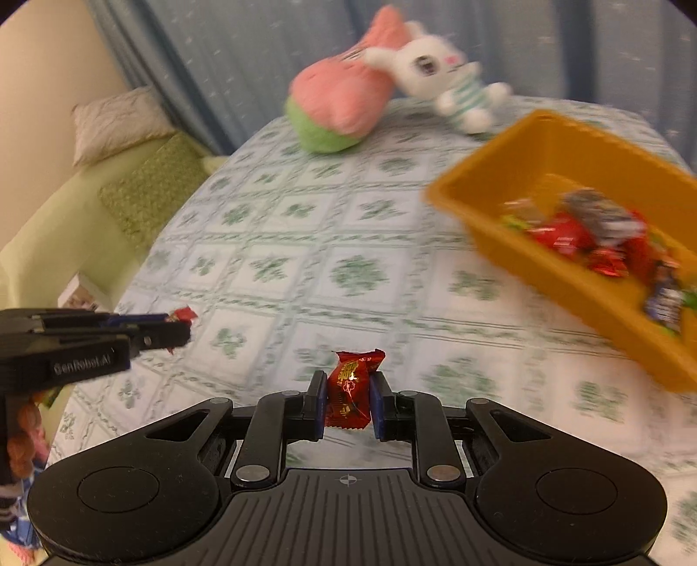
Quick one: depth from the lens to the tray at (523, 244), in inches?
Roughly 6.8 in from the viewpoint.
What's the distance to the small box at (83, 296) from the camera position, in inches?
Maybe 33.6 in.
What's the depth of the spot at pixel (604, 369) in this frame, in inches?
6.6 in from the camera.
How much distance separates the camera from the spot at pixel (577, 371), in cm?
Somewhere near 17.6 cm.
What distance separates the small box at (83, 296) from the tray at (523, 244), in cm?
Approximately 122.3 cm.
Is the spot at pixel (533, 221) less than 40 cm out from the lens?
yes
